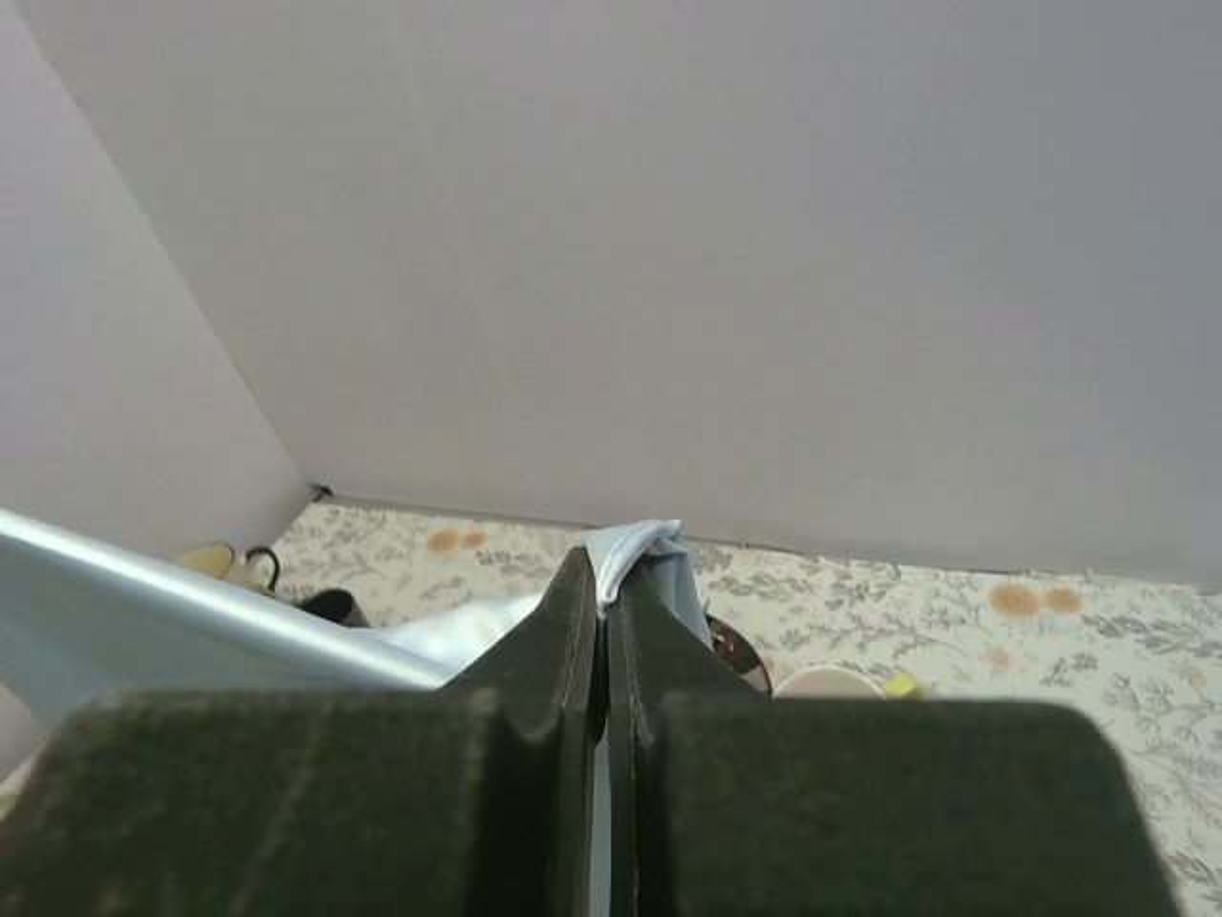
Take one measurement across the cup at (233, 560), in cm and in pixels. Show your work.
Actual size ≈ 9.7 cm
Endpoints: (191, 548), (279, 574)
Apparent size = √((279 - 191)² + (574 - 548)²) = 92 px
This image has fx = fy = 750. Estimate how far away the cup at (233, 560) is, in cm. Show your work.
Distance from the camera = focal length × actual size / apparent size = 750 × 9.7 / 92 = 79.1 cm
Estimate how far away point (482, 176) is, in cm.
64.9
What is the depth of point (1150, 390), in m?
0.563
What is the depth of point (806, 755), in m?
0.032
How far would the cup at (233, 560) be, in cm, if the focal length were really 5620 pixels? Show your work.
Distance from the camera = focal length × actual size / apparent size = 5620 × 9.7 / 92 = 592.5 cm
